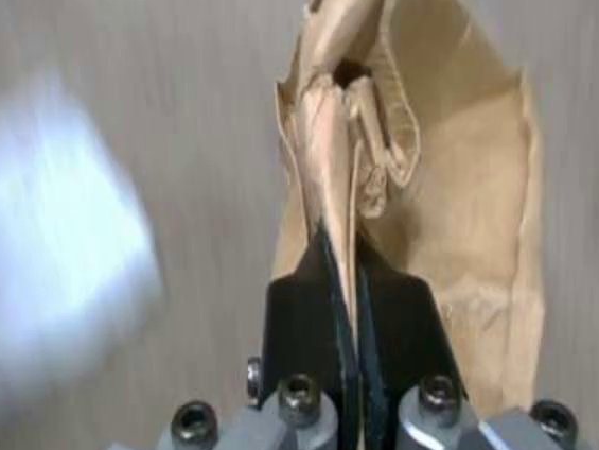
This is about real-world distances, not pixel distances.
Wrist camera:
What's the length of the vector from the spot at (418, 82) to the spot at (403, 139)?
1.5 cm
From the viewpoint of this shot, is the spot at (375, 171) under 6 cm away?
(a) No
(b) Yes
a
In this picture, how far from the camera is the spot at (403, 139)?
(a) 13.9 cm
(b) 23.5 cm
a
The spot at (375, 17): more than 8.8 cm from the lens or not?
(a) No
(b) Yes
b
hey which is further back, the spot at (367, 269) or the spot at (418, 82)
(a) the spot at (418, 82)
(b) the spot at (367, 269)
a
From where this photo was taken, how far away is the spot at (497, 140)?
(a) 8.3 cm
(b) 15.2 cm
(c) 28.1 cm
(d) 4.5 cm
b
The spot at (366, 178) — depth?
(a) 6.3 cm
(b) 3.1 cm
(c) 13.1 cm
c
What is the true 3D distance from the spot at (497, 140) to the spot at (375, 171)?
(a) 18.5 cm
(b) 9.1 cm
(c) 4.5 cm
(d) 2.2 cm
c
